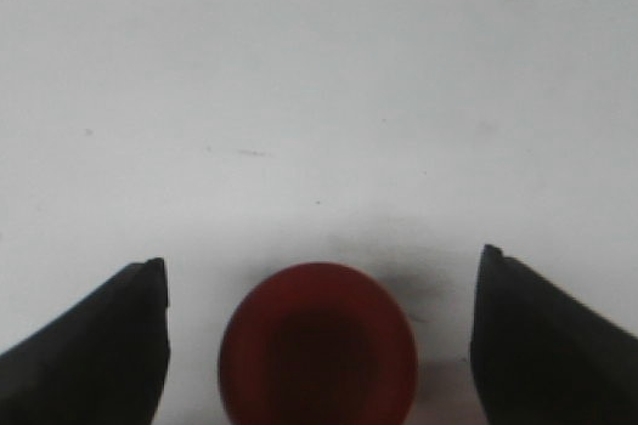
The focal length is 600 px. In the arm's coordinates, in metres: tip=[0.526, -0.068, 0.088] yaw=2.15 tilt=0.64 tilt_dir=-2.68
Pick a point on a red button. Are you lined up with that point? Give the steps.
Red button: pixel (317, 353)
Going straight down, the gripper lands at: (318, 332)
Gap right in the image ≈ -0.001 m
Gap up in the image ≈ -0.003 m
Image right, in the arm's axes = (cos(yaw), sin(yaw)) = (cos(2.15), sin(2.15)) = (-0.547, 0.837)
Image up, in the arm's axes = (-sin(yaw), cos(yaw)) = (-0.837, -0.547)
Move = gap right * image right + gap up * image up = -0.001 * (-0.547, 0.837) + (-0.003) * (-0.837, -0.547) = (0.003, 0.001) m
Target = tip + move = (0.526, -0.068) + (0.003, 0.001) = (0.529, -0.067) m
Length of the move = sqrt(0.003^2 + 0.001^2) = 0.003 m
Lined up (within 0.02 m)? 0.003 < 0.02, so yes
